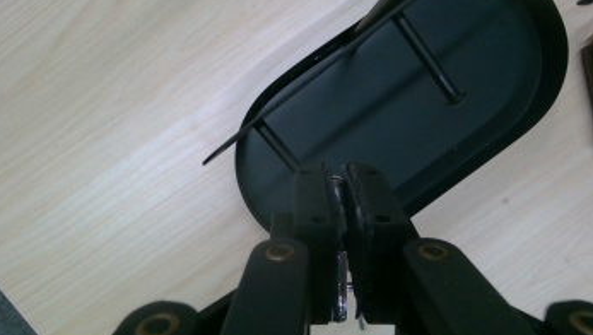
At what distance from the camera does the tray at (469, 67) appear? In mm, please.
The depth is 319 millimetres.

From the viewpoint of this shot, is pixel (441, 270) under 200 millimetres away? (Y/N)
Y

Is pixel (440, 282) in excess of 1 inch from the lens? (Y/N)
Y

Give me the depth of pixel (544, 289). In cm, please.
That's 33.8 centimetres.

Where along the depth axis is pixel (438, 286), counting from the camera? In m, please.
Roughly 0.062 metres from the viewpoint.

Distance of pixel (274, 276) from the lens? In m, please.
I'd say 0.067 metres.

